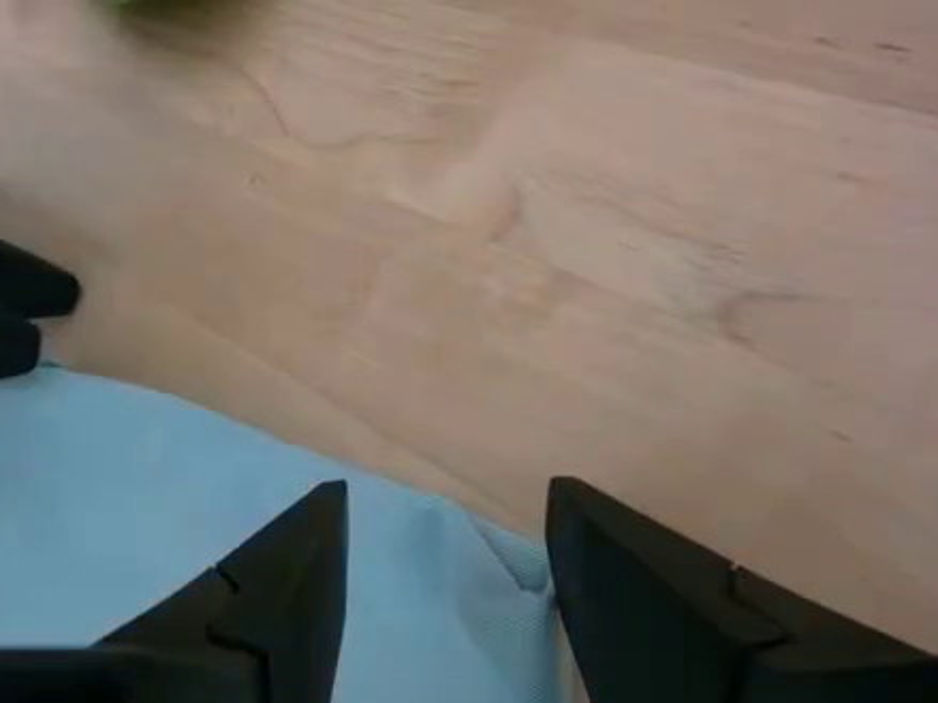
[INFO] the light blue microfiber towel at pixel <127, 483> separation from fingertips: 112 millimeters.
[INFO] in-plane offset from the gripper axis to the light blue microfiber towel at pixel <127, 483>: 79 millimeters left; 35 millimeters down.
